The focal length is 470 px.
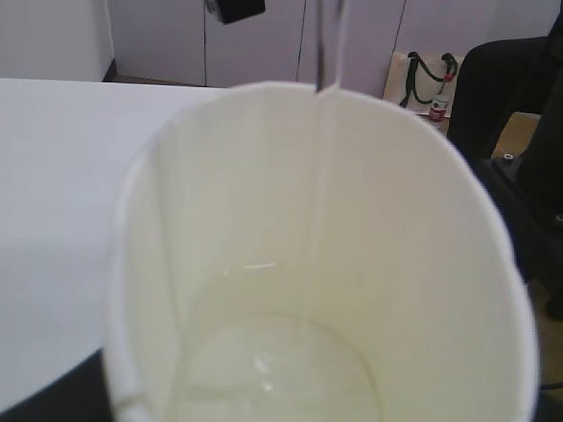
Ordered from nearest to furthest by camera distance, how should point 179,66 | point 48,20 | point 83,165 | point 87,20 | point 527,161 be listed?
point 527,161 < point 83,165 < point 48,20 < point 87,20 < point 179,66

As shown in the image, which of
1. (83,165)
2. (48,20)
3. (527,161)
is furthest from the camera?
(48,20)

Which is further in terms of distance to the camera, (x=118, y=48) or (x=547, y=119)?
(x=118, y=48)

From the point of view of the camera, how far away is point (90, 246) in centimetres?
30.0

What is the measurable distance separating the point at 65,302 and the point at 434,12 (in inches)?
72.76

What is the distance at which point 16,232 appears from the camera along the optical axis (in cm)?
30.3

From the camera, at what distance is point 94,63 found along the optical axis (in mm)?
1546

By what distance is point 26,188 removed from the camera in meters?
0.338

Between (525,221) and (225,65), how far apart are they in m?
1.657

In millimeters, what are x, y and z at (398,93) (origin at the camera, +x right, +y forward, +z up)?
(478, 1929, 481)

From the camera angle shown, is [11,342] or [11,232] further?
[11,232]

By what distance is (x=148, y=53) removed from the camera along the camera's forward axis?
5.784 feet

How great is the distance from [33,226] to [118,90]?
0.206 meters

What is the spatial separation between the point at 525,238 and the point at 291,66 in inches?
64.73

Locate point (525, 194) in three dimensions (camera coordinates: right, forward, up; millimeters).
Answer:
(154, 302, 11)

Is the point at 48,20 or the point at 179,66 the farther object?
the point at 179,66

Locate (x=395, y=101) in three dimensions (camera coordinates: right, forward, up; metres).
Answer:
(0.471, 1.949, 0.454)

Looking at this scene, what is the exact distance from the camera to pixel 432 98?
6.287 feet

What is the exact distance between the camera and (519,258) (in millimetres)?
292

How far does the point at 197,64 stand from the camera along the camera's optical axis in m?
1.798

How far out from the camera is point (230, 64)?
5.919 ft

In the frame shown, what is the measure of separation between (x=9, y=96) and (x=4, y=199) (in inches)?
6.38

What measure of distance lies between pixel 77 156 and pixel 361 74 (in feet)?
5.501
